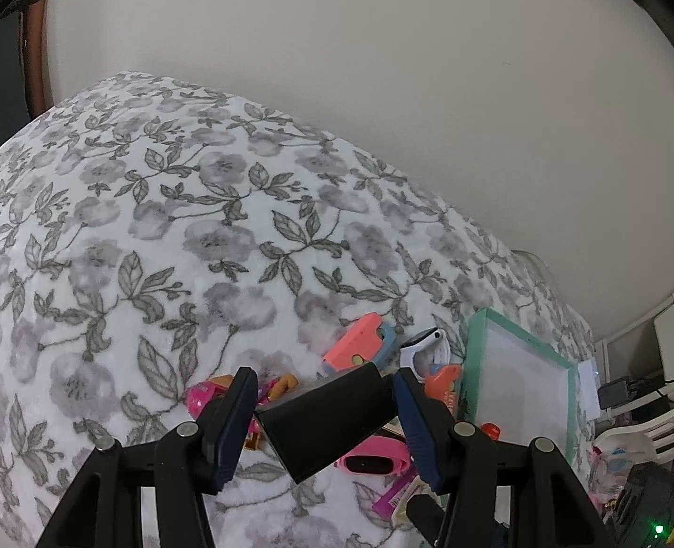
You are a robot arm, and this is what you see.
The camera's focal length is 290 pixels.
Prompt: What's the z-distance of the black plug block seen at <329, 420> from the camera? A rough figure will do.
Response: 9 centimeters

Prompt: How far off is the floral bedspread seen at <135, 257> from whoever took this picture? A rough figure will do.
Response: 23 centimeters

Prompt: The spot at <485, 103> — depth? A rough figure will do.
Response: 35 centimeters

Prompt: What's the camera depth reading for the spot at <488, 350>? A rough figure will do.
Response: 32 centimeters

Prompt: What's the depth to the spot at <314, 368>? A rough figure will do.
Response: 24 centimeters

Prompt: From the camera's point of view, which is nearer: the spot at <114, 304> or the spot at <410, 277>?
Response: The spot at <114, 304>

